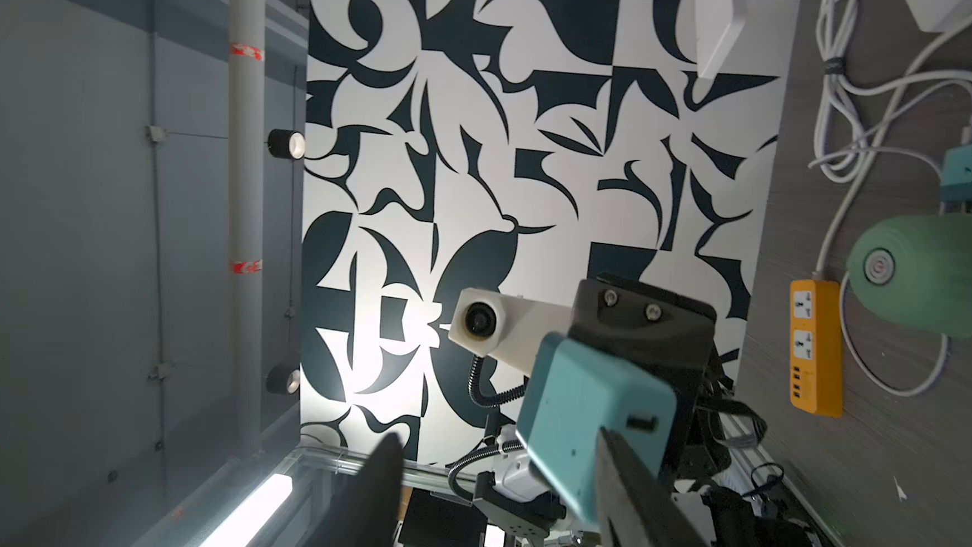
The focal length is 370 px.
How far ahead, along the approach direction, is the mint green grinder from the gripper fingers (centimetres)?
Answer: 17 centimeters
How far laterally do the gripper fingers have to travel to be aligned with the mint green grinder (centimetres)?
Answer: right by 30 centimeters
